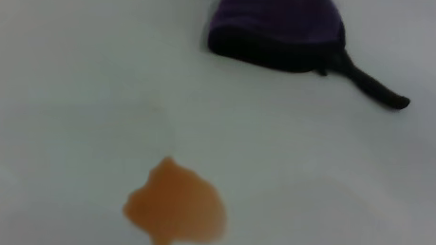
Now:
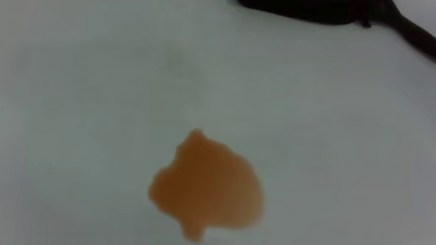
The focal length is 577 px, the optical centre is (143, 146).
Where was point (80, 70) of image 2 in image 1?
[66, 103]
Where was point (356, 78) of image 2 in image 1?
[313, 118]
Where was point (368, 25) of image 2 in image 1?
[324, 73]
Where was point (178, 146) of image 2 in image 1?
[151, 170]
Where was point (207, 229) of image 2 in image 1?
[175, 242]
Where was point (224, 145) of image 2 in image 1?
[193, 171]
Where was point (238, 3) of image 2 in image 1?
[210, 50]
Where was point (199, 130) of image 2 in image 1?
[171, 158]
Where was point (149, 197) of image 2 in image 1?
[123, 214]
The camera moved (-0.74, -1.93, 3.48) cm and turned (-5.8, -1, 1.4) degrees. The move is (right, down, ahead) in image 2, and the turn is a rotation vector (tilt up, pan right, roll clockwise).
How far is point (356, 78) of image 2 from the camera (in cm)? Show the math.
Same point in image 1: (313, 118)
Lens distortion: small
With the camera's turn undone = (313, 118) rotated by (5.8, 1, -1.4) degrees = (324, 54)
Disparity in x = 324 - 356 = -32 px
Pixels from centre = 324 - 143 = 181 px
Depth = (focal length * move right - pixels from centre * move ahead) / disparity = (577 * (-0.74) - 181 * 3.48) / (-32) = (-426.98 - 629.88) / (-32) = -1056.86 / (-32) = 33.0 cm
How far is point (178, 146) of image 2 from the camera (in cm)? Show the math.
Same point in image 1: (151, 170)
Lens distortion: small
With the camera's turn undone = (151, 170) rotated by (5.8, 1, -1.4) degrees = (161, 111)
Disparity in y = 111 - 146 = -35 px
Pixels from centre = 111 - 146 = -35 px
Depth = (focal length * move down - pixels from centre * move ahead) / disparity = (577 * (-1.93) - (-35) * 3.48) / (-35) = (-1113.61 - (-121.8)) / (-35) = -991.81 / (-35) = 28.3 cm
